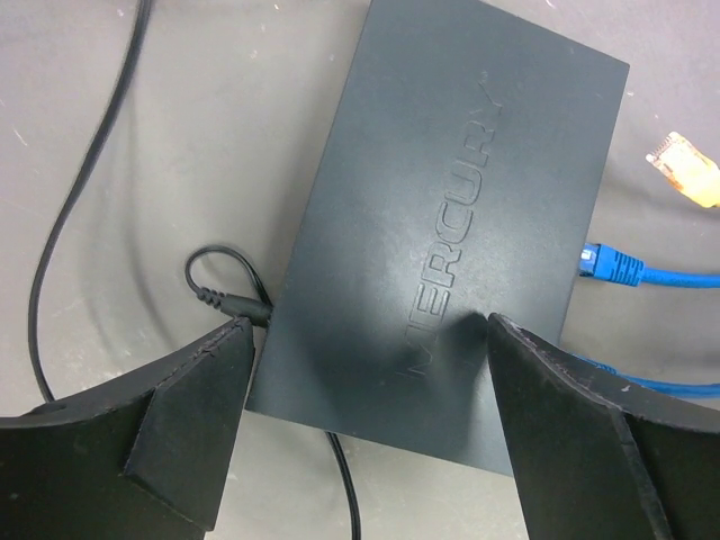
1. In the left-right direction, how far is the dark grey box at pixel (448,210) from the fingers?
Best guess: 27 millimetres to the right.
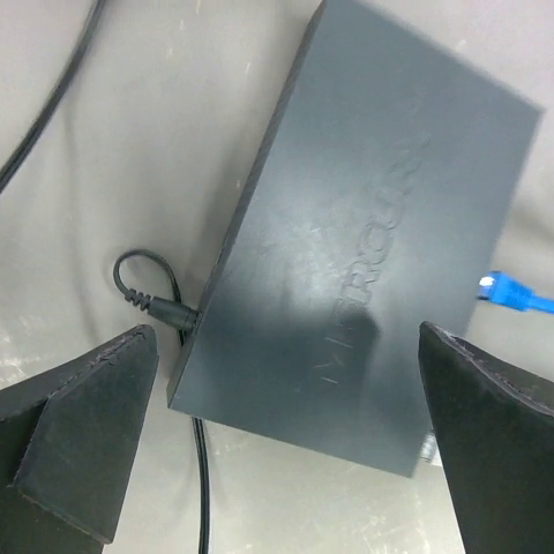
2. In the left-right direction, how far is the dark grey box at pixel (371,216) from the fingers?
Best guess: 31 millimetres to the right.
